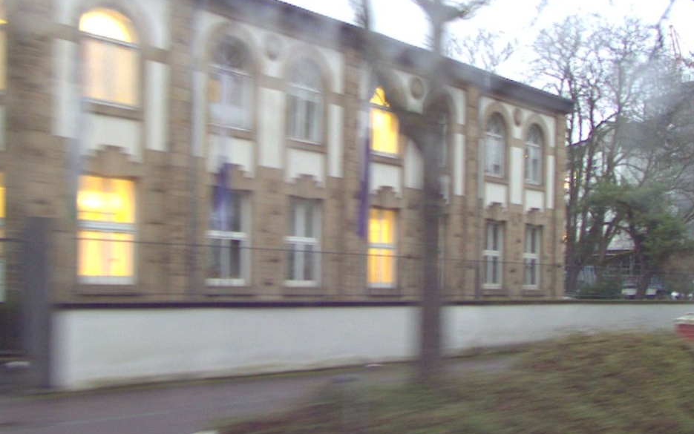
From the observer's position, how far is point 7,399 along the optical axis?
7.66 meters

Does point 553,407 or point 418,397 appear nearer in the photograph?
point 418,397

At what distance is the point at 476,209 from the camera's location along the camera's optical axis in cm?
2430

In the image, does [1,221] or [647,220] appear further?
[647,220]

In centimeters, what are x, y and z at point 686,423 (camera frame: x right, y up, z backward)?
(365, -216, -813)

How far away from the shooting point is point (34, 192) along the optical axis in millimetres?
14052

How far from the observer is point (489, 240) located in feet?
85.4

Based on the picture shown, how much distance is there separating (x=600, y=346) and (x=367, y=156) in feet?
19.0

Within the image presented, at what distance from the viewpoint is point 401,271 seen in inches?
856

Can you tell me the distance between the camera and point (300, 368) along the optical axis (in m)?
10.9

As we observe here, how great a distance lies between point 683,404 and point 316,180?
478 inches

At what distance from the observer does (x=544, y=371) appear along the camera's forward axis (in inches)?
326

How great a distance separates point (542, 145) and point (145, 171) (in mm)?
16551

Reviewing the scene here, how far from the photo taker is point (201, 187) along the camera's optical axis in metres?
17.0

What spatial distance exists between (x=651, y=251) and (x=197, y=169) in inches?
821

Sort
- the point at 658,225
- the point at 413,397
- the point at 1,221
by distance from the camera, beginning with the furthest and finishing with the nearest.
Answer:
1. the point at 658,225
2. the point at 1,221
3. the point at 413,397

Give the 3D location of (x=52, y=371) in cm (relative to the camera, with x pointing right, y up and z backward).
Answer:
(-369, -185, -884)

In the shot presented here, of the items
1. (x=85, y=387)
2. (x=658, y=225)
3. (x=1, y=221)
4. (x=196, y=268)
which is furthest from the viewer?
(x=658, y=225)

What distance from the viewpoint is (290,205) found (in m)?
19.7

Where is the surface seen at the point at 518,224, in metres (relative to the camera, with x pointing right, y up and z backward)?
(5.87, -0.28, -26.11)

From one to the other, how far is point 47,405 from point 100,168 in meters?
8.44

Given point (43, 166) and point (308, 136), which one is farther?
point (308, 136)

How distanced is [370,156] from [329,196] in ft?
20.8
